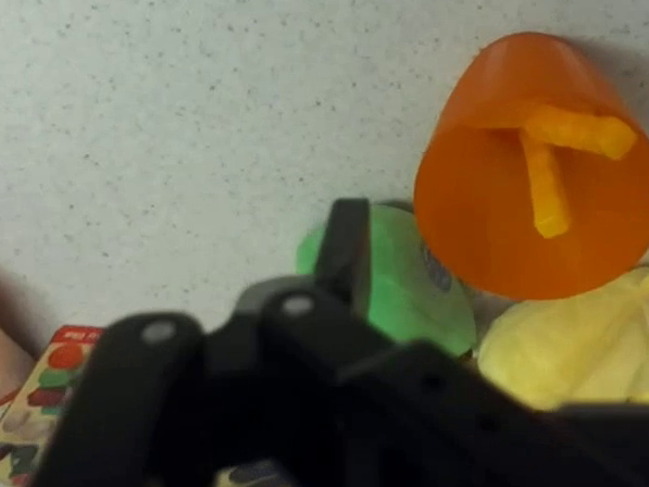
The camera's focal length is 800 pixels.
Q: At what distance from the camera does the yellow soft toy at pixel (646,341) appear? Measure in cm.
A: approximately 31.7 cm
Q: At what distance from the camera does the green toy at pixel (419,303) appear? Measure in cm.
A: approximately 31.2 cm
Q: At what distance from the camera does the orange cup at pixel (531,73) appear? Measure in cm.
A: approximately 25.8 cm
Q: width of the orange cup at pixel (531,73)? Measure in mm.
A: approximately 80 mm
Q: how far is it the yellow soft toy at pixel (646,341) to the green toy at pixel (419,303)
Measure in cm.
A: approximately 9.2 cm
